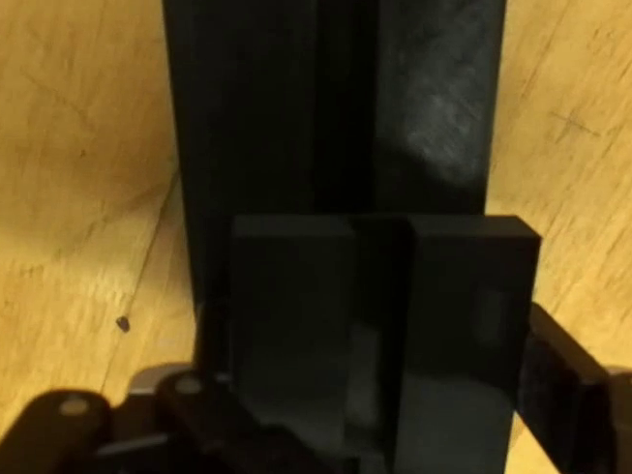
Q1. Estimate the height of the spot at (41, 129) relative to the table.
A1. 0 millimetres

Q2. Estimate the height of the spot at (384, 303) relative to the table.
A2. 87 millimetres

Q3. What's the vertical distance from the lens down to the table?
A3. 222 millimetres

